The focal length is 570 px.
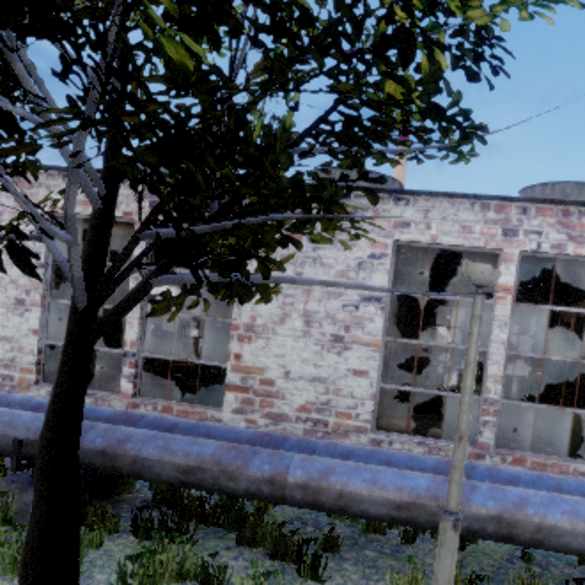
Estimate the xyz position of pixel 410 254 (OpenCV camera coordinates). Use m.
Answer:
(2.64, -0.78, 12.47)

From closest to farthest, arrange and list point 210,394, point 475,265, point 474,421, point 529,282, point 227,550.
point 475,265, point 227,550, point 474,421, point 210,394, point 529,282

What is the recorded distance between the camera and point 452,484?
424cm

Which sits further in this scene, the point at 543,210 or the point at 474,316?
the point at 543,210

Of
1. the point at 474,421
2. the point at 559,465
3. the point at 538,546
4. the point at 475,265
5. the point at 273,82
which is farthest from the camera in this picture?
the point at 474,421

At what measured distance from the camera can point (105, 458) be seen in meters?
6.55

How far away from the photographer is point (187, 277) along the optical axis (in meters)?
4.92

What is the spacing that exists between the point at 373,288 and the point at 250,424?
5.53m

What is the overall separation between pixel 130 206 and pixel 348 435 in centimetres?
552

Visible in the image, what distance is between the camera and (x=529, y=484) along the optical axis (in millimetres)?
6089

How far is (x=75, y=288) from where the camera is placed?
486 cm

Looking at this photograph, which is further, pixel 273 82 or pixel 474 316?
pixel 474 316

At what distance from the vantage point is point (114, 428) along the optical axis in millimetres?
6787

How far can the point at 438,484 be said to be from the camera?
550 cm

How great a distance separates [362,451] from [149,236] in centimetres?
374

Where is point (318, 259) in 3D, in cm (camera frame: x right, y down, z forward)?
(47, -48, 953)

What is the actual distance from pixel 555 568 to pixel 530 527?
2148 millimetres

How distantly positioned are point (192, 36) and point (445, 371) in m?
28.3

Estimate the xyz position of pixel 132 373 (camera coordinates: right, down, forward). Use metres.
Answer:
(-2.78, 1.50, 10.37)

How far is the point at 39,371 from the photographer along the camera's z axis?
36.3ft

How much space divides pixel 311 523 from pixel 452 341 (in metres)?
24.0

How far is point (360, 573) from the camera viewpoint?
237 inches

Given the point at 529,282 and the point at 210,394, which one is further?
the point at 529,282
